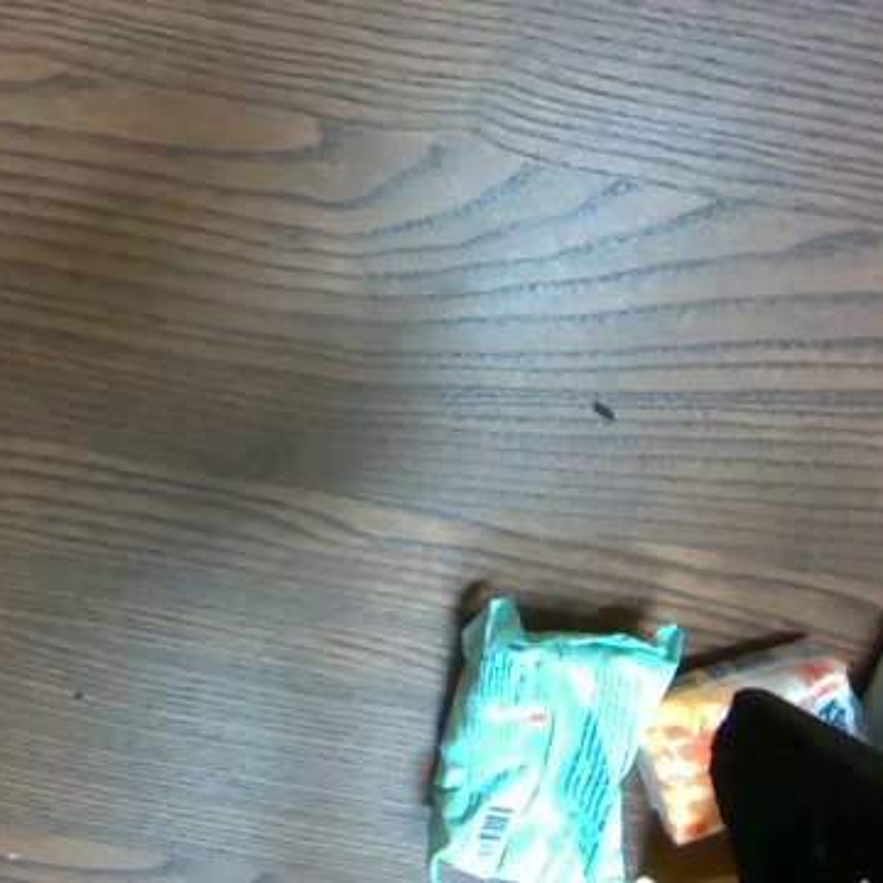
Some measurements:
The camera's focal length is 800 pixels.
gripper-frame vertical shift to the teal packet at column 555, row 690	down: 4.7 in
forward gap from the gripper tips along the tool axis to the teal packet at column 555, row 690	5.3 in
